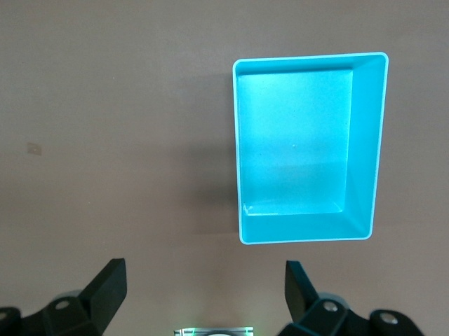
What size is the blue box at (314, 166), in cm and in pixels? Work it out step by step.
Real size ≈ 32.4 cm
Edge pixels: (310, 56), (317, 240)
Size in the image = sqrt((317 - 310)^2 + (240 - 56)^2) = 184 px
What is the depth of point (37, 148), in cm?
55.8
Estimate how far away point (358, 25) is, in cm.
49.6
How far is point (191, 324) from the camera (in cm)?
67.2
